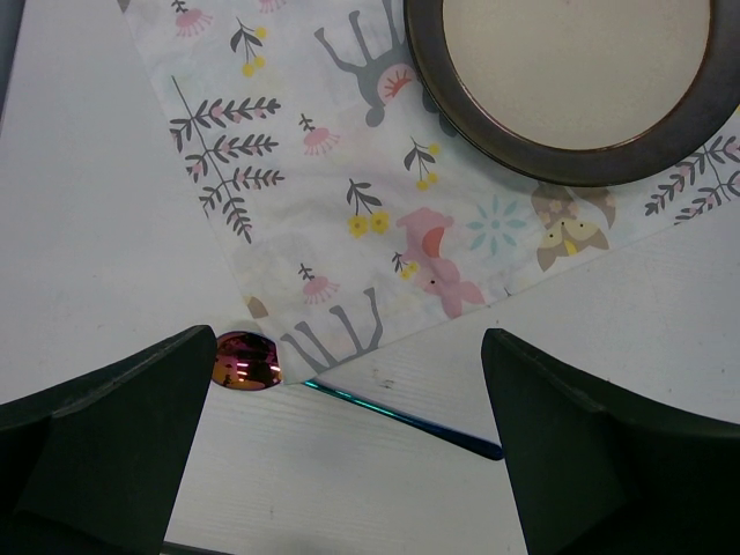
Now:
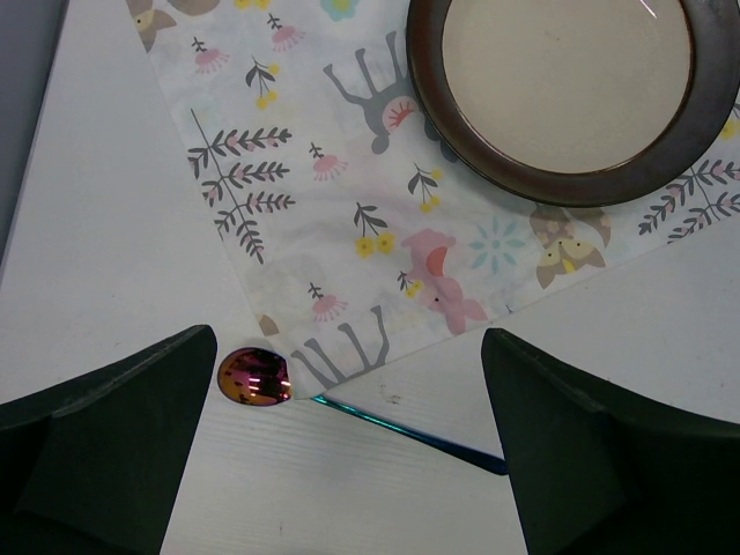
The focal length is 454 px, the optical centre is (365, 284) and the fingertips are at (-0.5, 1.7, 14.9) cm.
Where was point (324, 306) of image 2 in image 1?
[315, 288]
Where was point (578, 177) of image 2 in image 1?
[584, 154]
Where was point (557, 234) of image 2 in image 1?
[560, 214]
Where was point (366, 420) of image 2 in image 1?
[358, 405]
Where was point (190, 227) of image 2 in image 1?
[173, 204]
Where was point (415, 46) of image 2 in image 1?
[413, 9]
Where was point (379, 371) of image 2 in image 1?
[372, 355]
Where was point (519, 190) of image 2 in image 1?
[522, 167]
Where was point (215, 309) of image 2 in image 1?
[202, 291]
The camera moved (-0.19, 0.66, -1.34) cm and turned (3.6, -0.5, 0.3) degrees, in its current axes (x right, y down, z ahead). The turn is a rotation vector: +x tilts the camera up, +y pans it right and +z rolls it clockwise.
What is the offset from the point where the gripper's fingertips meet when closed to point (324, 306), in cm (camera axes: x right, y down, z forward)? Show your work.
Match in image 1: (315, 288)
Lens distortion: small
Without the rotation = (315, 288) rotated by (-3.6, 0.5, -0.3) degrees = (319, 317)
Disparity in y = 317 - 306 = 11 px
Pixels from centre = 317 - 284 = 33 px
Depth = (focal length * move down - pixels from centre * move ahead) / disparity = (454 * 0.66 - 33 * (-1.34)) / 11 = (299.64 - (-44.22)) / 11 = 343.86 / 11 = 31.3 cm
Right of the camera = (x - centre x) * depth / focal length = (324 - 365) * 31.3 / 454 = -2.8 cm
Down from the camera = (y - centre y) * depth / focal length = (306 - 284) * 31.3 / 454 = 1.5 cm
From the fingertips = (right, down, depth) - fingertips = (-2.8, 1.5, 31.3) - (-0.5, 1.7, 14.9) = (-2.3, -0.2, 16.4) cm
Would the fingertips close on that exact spot? no
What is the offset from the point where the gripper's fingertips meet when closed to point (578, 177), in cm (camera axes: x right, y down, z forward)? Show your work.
Match in image 1: (584, 154)
Lens distortion: small
Without the rotation = (584, 154) rotated by (-3.6, 0.5, -0.3) degrees = (585, 183)
Disparity in x = 585 - 578 = 7 px, too small to triangulate
Estimated depth ~ 29.9 cm
Right of the camera ~ 14.2 cm
Down from the camera ~ -7.1 cm
From the fingertips = (right, down, depth) - fingertips = (14.2, -7.1, 29.9) - (-0.5, 1.7, 14.9) = (14.7, -8.8, 15.0) cm
Would the fingertips close on that exact spot? no
